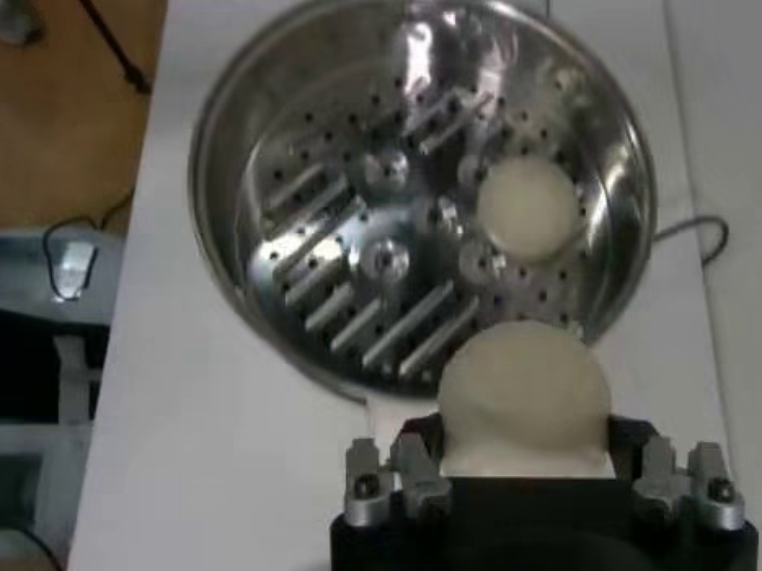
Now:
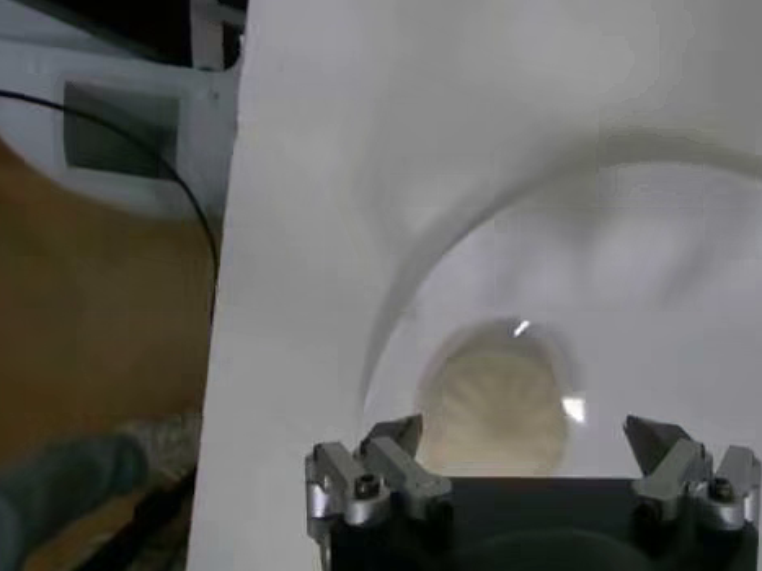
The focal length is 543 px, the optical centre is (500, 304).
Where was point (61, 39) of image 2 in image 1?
out of view
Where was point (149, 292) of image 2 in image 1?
out of view
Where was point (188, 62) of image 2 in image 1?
[55, 420]
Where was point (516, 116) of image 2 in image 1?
[268, 557]
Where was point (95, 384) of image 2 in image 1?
out of view
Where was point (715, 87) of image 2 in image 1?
hidden
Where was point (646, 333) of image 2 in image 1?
out of view
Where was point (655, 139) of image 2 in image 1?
hidden
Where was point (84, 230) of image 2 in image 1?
out of view
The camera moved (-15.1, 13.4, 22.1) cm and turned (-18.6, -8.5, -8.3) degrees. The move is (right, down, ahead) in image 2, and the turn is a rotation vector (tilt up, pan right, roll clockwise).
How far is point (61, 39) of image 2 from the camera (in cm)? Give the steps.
Match in image 1: out of view, so can't triangulate
Depth ≈ 77.5 cm
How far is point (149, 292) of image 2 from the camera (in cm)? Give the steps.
Match in image 1: out of view, so can't triangulate
Depth ≈ 105.2 cm
